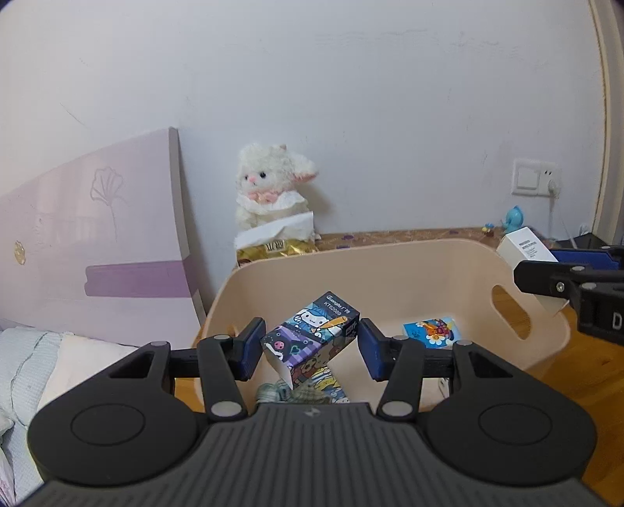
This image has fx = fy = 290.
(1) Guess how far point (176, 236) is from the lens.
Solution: 58.4 cm
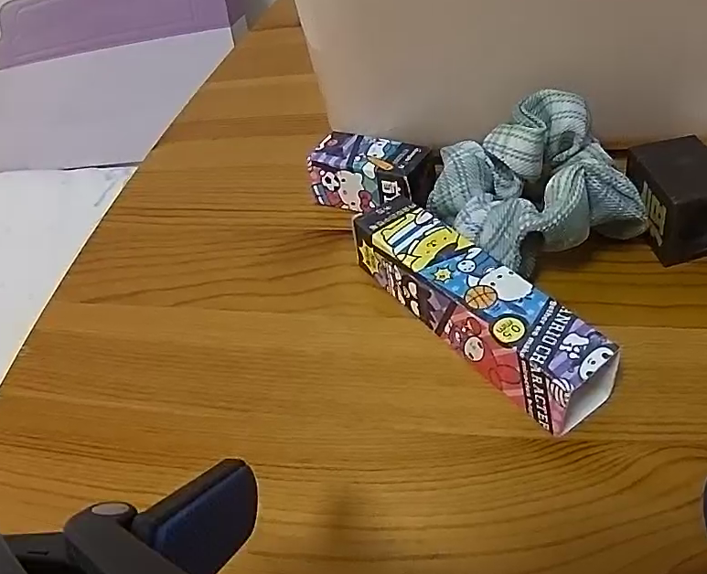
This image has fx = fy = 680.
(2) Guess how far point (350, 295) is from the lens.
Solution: 26.4 cm
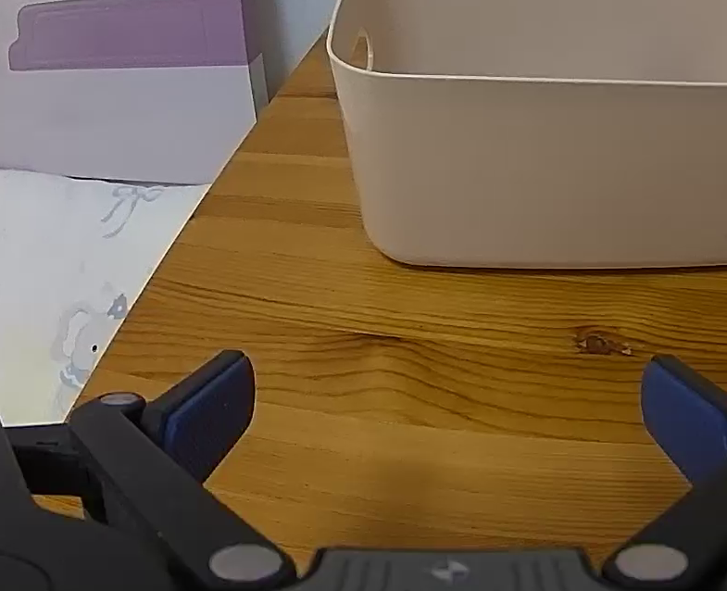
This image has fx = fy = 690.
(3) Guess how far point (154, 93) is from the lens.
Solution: 80.6 cm
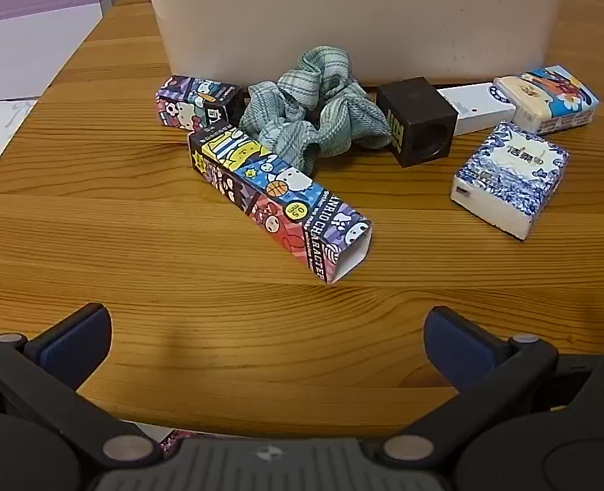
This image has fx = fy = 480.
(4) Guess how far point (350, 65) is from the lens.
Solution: 26.0 cm
